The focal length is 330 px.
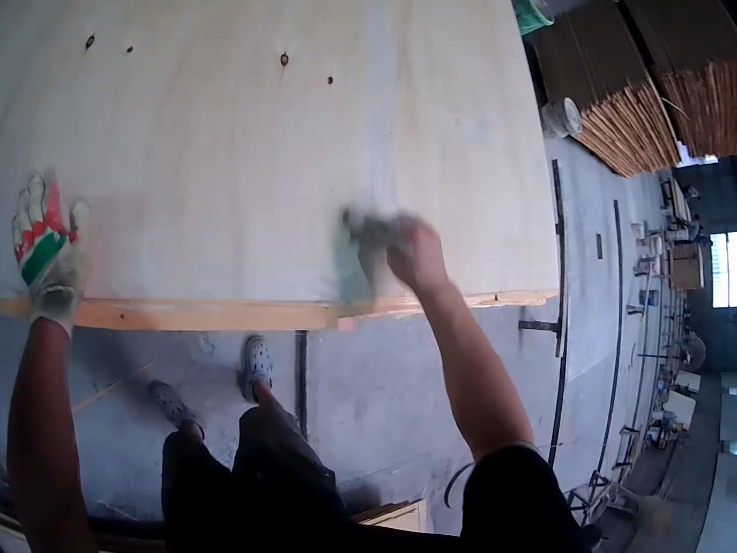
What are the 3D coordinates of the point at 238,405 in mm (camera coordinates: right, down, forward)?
(-558, 543, 1244)

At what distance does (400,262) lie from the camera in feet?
1.546

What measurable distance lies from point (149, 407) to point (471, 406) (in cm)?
119.4

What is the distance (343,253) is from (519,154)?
57.6 cm

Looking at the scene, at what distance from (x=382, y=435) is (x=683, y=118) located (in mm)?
3649

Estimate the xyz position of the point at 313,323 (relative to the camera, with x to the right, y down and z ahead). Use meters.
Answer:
(-0.083, 0.070, 0.490)

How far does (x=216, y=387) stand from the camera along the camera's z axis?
1197 mm

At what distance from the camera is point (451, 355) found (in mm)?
423

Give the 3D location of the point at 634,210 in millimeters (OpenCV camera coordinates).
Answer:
(4040, -977, 3747)

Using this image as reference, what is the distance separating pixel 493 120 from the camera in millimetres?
717

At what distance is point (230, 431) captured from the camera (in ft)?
3.866

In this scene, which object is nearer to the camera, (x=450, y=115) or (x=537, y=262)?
(x=450, y=115)

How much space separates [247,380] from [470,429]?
1.094 m

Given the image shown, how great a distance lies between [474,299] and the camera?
0.659 metres

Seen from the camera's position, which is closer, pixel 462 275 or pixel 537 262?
pixel 462 275

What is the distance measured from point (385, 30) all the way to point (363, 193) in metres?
0.379

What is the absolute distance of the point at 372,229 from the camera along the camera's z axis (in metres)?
0.506

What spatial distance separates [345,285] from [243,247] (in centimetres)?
16.9

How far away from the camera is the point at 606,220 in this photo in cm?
314.2

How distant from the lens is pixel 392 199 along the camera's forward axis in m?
0.563
